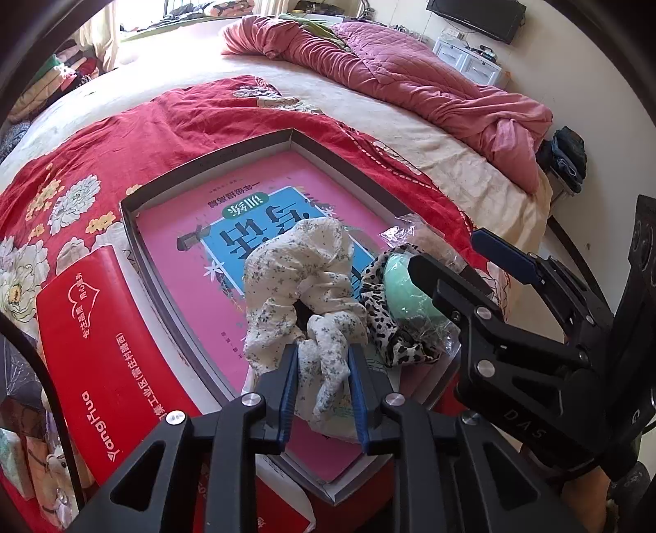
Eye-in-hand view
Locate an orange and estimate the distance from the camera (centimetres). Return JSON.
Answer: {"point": null, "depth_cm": null}
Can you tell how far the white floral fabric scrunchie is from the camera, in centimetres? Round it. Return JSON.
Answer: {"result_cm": 13}
